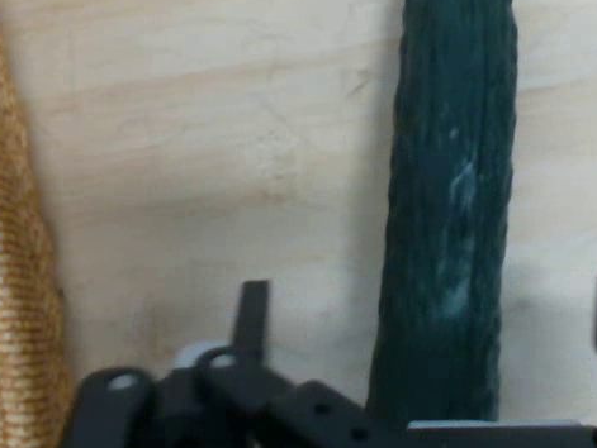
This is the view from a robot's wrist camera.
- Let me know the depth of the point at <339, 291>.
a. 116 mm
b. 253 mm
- b
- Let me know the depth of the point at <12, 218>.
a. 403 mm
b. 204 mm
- b
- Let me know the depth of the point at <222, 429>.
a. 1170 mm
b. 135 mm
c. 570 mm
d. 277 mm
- b
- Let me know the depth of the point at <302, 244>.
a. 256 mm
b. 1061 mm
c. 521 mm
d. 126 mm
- a
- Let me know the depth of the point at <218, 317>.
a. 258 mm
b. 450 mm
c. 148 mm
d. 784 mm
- a
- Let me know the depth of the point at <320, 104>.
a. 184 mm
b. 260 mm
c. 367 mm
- b
